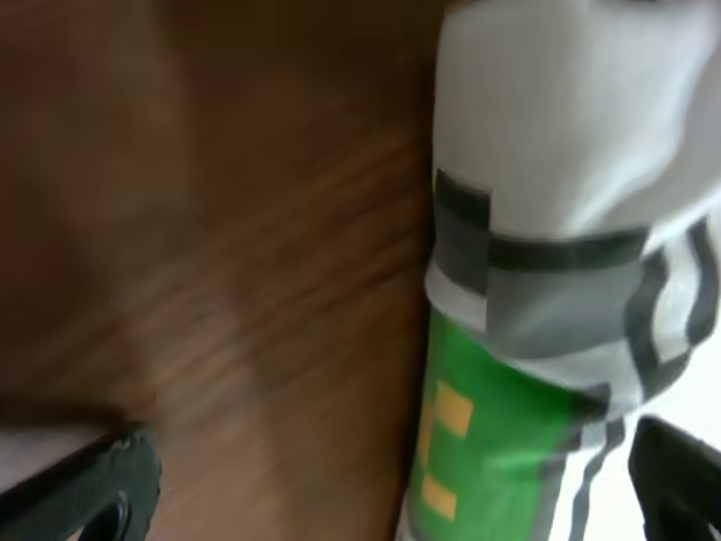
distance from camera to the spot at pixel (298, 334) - 11 centimeters
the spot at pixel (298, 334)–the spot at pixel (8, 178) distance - 6 centimeters
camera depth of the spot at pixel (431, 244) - 12 centimeters
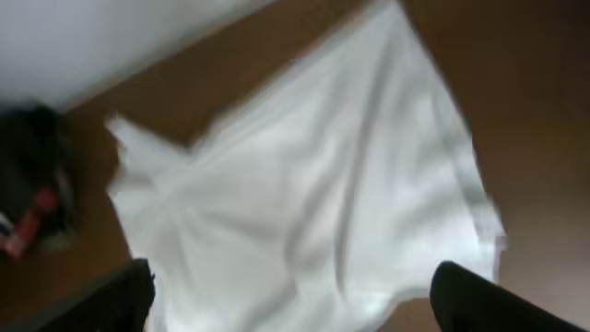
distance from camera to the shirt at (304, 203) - 46 centimeters
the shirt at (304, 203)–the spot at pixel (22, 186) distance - 55 centimeters
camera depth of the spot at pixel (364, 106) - 43 centimeters
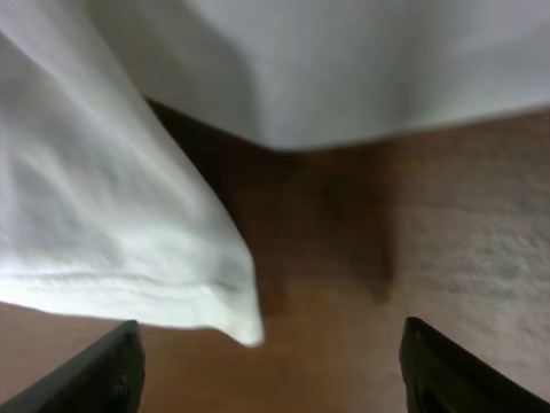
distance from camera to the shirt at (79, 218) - 11 centimeters
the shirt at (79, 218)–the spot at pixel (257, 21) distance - 7 centimeters
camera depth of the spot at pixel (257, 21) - 8 centimeters
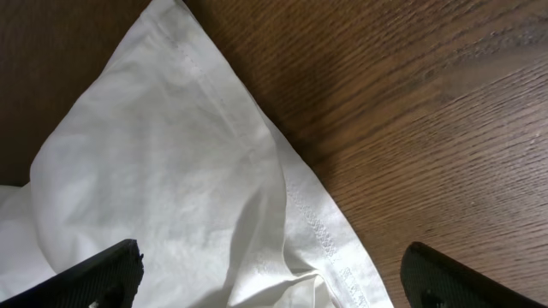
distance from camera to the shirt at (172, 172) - 16 centimeters
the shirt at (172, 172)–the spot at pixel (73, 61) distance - 9 centimeters
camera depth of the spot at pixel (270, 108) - 14 centimeters
